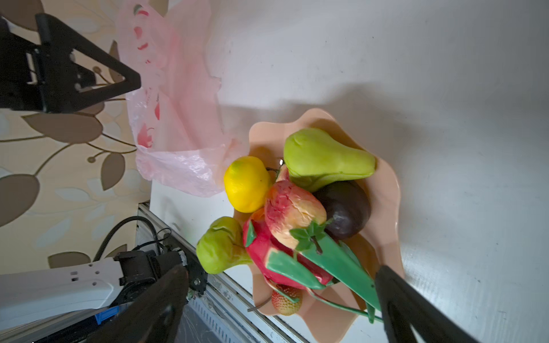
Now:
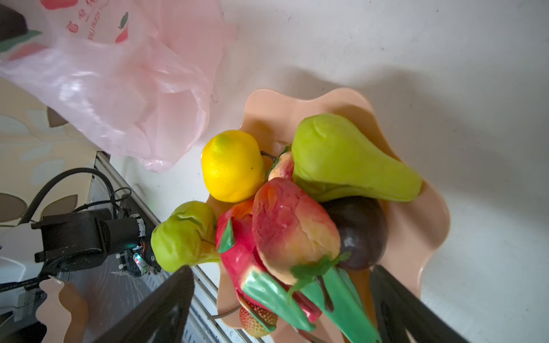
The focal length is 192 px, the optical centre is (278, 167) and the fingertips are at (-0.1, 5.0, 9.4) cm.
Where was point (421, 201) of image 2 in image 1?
[379, 174]
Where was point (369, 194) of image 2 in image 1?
[342, 177]
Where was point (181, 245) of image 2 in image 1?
[218, 249]
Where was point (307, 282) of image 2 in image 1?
[308, 246]
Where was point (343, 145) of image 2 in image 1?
[314, 146]
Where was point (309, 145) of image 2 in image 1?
[293, 153]
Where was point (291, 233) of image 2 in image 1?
[287, 211]
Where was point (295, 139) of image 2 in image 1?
[284, 151]
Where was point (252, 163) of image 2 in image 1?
[260, 177]
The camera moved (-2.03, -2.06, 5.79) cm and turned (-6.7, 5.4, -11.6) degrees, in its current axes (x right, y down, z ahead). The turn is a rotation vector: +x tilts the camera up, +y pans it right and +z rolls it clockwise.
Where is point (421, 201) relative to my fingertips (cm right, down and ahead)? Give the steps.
Match in image 1: (379, 174)
Lens distortion: small
Corrected for the turn = (379, 174) rotated by (6.7, -5.4, 11.6) degrees = (356, 169)
Parallax in x = 356 − 421 = -65 px
Pixels from centre = 356 − 278 = 78 px
Depth = (focal length × move right − pixels from centre × move ahead) / parallax = (192 × (-2.03) − 78 × 5.79) / (-65) = (-389.76 − 451.62) / (-65) = -841.38 / (-65) = 12.9 cm
Right of the camera = (x − centre x) × depth / focal length = (421 − 278) × 12.9 / 192 = 9.6 cm
Down from the camera = (y − centre y) × depth / focal length = (201 − 167) × 12.9 / 192 = 2.3 cm
From the fingertips = (right, down, depth) − fingertips = (9.6, 2.3, 12.9) − (-0.1, 5.0, 9.4) = (9.7, -2.7, 3.5) cm
Is that point where the fingertips would close? no
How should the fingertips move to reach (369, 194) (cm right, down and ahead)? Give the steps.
Match in image 1: (342, 177)
Lens distortion: small
Corrected for the turn = (342, 177) rotated by (6.7, -5.4, 11.6) degrees = (321, 165)
Parallax in x = 321 − 369 = -48 px
Pixels from centre = 321 − 278 = 43 px
Depth = (focal length × move right − pixels from centre × move ahead) / parallax = (192 × (-2.03) − 43 × 5.79) / (-48) = (-389.76 − 248.97) / (-48) = -638.73 / (-48) = 13.3 cm
Right of the camera = (x − centre x) × depth / focal length = (369 − 278) × 13.3 / 192 = 6.3 cm
Down from the camera = (y − centre y) × depth / focal length = (194 − 167) × 13.3 / 192 = 1.9 cm
From the fingertips = (right, down, depth) − fingertips = (6.3, 1.9, 13.3) − (-0.1, 5.0, 9.4) = (6.4, -3.1, 3.9) cm
Is that point where the fingertips would close? no
